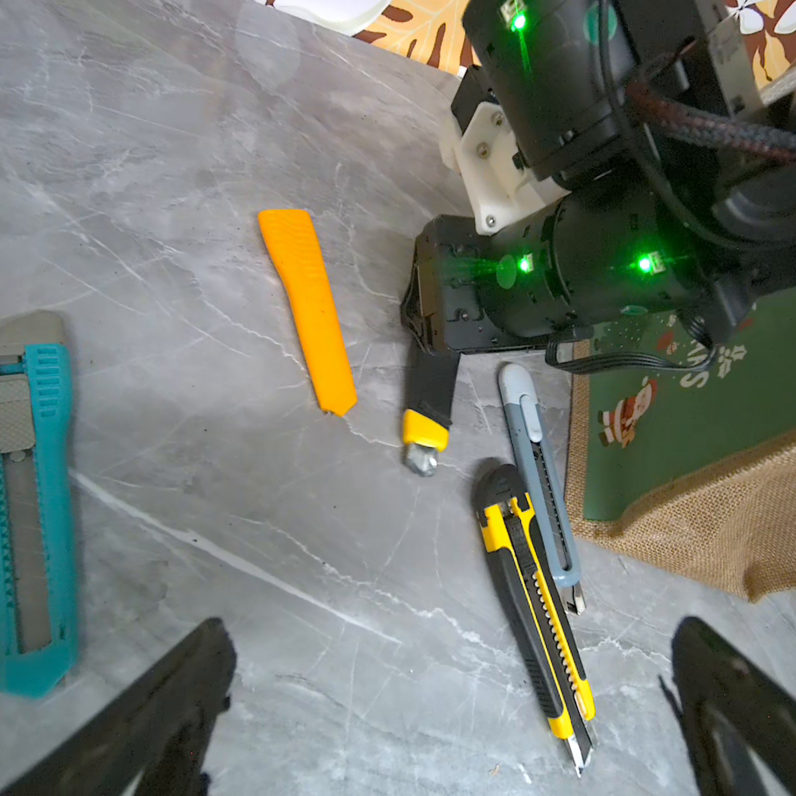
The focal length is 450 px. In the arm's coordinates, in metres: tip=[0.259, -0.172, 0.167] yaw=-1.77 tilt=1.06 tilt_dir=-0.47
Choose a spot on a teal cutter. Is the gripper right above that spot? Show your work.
Teal cutter: pixel (20, 393)
Where the gripper would land: (311, 661)
Error right in the picture ≈ -0.145 m
Error up in the picture ≈ 0.098 m
Picture right, in the arm's axes = (cos(yaw), sin(yaw)) = (cos(-1.77), sin(-1.77)) = (-0.198, -0.980)
Picture up, in the arm's axes = (-sin(yaw), cos(yaw)) = (0.980, -0.198)
Move = error right × picture right + error up × picture up = -0.145 × (-0.198, -0.980) + 0.098 × (0.980, -0.198) = (0.125, 0.123) m
New position = tip + move = (0.259, -0.172) + (0.125, 0.123) = (0.384, -0.049) m
Length of the move = √(0.125² + 0.123²) = 0.175 m
Lined up (within 0.02 m)? 0.175 ≥ 0.02, so no
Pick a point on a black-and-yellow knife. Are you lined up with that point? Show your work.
Black-and-yellow knife: pixel (503, 503)
Where the gripper would land: (311, 661)
Error right in the picture ≈ 0.103 m
Error up in the picture ≈ 0.081 m
Picture right, in the arm's axes = (cos(yaw), sin(yaw)) = (cos(-1.77), sin(-1.77)) = (-0.198, -0.980)
Picture up, in the arm's axes = (-sin(yaw), cos(yaw)) = (0.980, -0.198)
Move = error right × picture right + error up × picture up = 0.103 × (-0.198, -0.980) + 0.081 × (0.980, -0.198) = (0.059, -0.117) m
New position = tip + move = (0.259, -0.172) + (0.059, -0.117) = (0.318, -0.289) m
Length of the move = √(0.059² + (-0.117)²) = 0.131 m
Lined up (within 0.02 m)? 0.131 ≥ 0.02, so no
